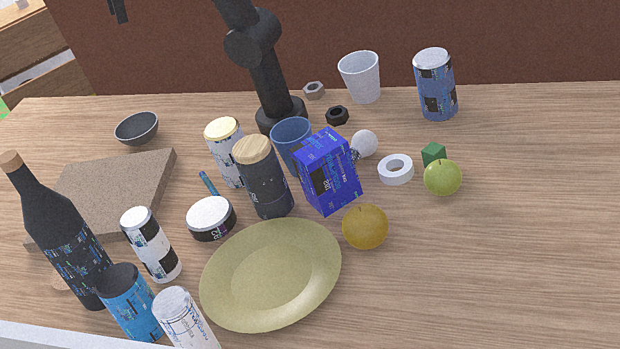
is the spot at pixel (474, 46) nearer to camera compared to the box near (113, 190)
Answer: No.
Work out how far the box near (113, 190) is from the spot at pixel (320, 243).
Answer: Approximately 18.2 inches.
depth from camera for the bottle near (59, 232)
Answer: Approximately 39.3 inches.
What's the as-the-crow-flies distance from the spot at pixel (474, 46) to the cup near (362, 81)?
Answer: Approximately 13.9 inches.
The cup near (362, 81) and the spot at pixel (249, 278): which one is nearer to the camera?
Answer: The spot at pixel (249, 278).
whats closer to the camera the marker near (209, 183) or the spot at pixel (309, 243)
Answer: The spot at pixel (309, 243).
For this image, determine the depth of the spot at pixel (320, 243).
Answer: Approximately 42.2 inches.
